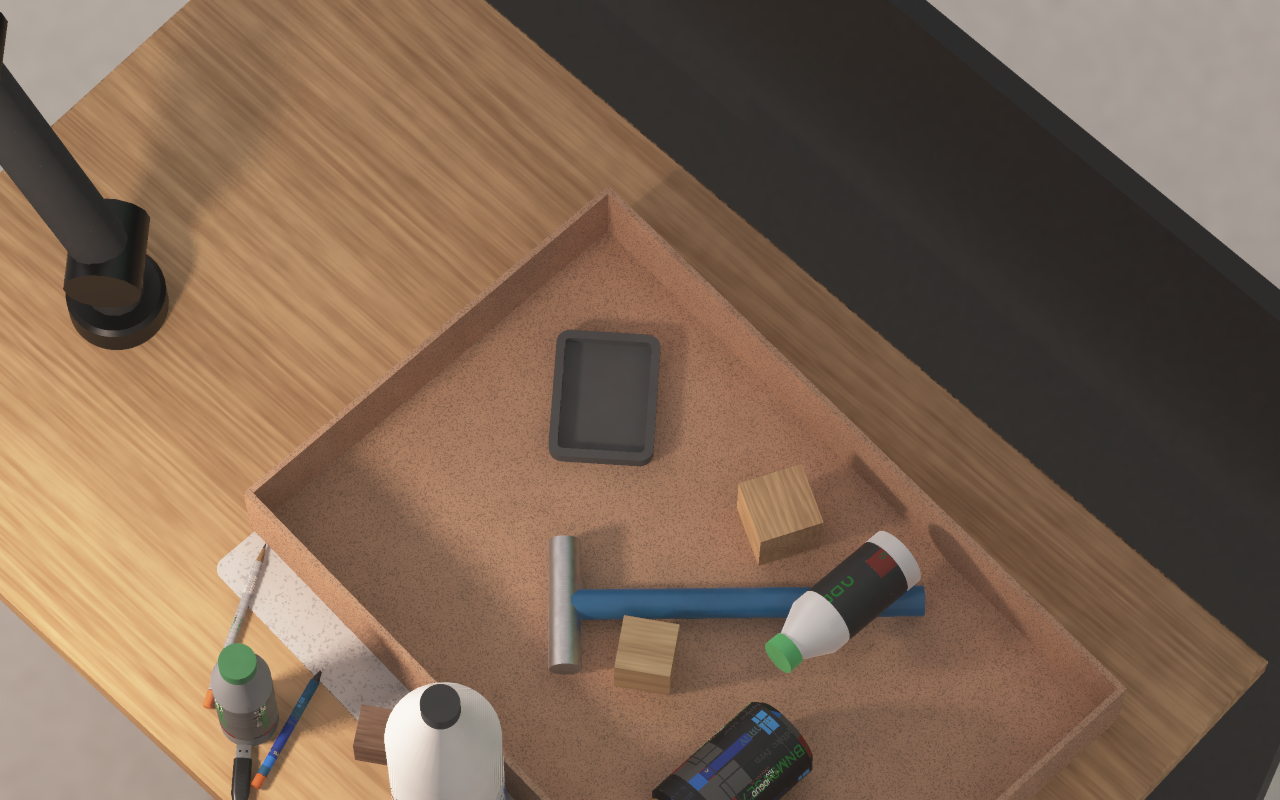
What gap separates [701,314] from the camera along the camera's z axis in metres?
3.834

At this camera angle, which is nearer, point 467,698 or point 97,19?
point 467,698

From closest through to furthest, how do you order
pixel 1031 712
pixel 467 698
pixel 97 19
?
pixel 467 698 → pixel 1031 712 → pixel 97 19

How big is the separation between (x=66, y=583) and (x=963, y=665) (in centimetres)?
73.0

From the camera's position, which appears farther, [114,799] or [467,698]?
[114,799]

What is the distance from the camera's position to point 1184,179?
4.941 meters

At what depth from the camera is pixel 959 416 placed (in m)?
3.821

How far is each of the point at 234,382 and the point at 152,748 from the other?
94.4 centimetres

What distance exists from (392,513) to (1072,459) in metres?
0.604

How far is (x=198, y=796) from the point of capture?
4.664 metres

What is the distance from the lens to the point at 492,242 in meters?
3.879

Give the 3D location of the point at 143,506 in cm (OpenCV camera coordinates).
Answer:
(-40.6, 8.7, 378.4)

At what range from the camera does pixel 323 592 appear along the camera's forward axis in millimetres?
3725

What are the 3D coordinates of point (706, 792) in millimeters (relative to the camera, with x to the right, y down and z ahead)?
(52, 307, 3612)

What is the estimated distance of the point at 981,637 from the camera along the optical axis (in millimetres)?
3741

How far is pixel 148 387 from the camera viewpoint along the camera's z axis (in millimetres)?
3825

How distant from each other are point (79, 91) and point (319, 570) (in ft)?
4.639
